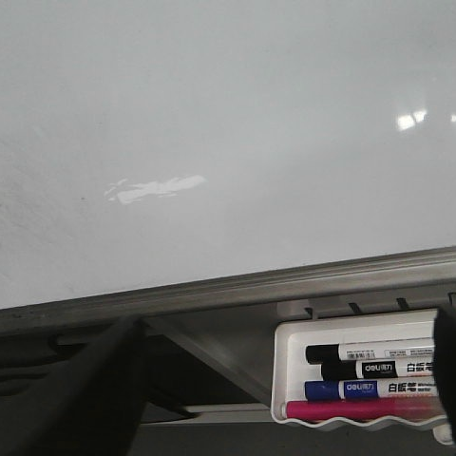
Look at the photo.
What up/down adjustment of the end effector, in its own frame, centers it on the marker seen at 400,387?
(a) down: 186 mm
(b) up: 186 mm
(a)

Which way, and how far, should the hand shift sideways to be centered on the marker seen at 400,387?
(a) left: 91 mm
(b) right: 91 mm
(b)

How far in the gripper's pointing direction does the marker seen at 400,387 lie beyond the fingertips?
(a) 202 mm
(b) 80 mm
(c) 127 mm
(a)

